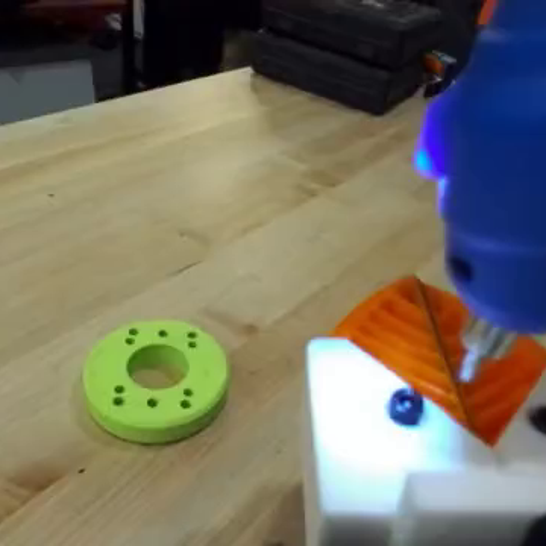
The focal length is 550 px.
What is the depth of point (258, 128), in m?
0.705
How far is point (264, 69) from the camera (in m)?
0.853
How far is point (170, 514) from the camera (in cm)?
28.9
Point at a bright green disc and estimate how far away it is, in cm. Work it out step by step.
Position in the image: (146, 414)
Edges: (84, 382), (228, 382)
Apparent size = 228 - 84 = 144 px
Physical size ~ 8.5 cm
Depth = focal length * physical size / apparent size = 550 * 8.5 / 144 = 32.5 cm
